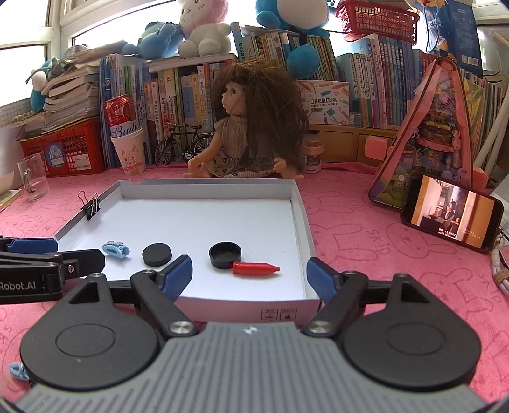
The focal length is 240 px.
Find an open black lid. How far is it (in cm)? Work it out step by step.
Pixel: (225, 254)
Edges: (209, 255), (241, 255)
Size in pixels = 241 - 209 = 32 px
Actual size ~ 3.4 cm
Depth = focal length * actual size / size in pixels = 240 * 3.4 / 32 = 25.5 cm
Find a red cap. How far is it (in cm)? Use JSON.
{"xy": [256, 268], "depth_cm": 22.2}
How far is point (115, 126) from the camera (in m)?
0.43
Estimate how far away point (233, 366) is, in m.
0.04
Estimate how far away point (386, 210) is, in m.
0.33
